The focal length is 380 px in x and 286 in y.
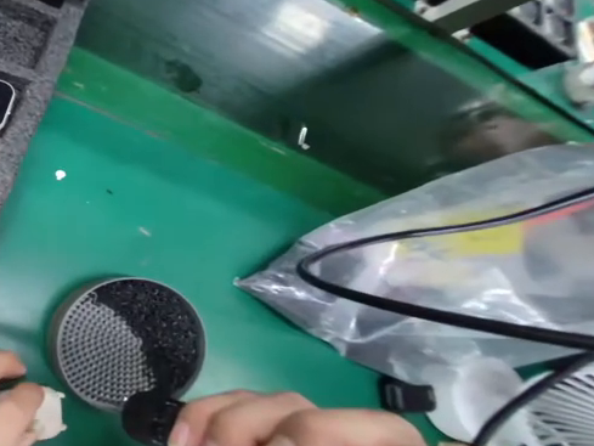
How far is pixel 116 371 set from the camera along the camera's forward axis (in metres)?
0.26

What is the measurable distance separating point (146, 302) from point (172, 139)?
184mm

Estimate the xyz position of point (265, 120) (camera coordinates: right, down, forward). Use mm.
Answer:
(-20, -133, 454)

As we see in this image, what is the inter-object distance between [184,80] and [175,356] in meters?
0.31

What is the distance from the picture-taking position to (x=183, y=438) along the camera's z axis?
185mm

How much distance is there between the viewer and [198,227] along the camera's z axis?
1.155 feet

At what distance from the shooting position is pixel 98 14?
1.061 ft

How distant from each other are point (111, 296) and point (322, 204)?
0.898 ft

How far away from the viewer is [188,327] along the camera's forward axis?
11.72 inches

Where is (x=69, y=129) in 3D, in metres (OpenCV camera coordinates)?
(-0.139, -0.097, 0.274)

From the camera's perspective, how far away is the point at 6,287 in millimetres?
215

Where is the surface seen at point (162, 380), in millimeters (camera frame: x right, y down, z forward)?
(-71, 144, 280)

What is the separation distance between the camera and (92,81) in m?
0.31

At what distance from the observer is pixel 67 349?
23.1cm

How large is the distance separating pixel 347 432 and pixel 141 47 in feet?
1.22

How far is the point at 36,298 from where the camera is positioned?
0.23 meters
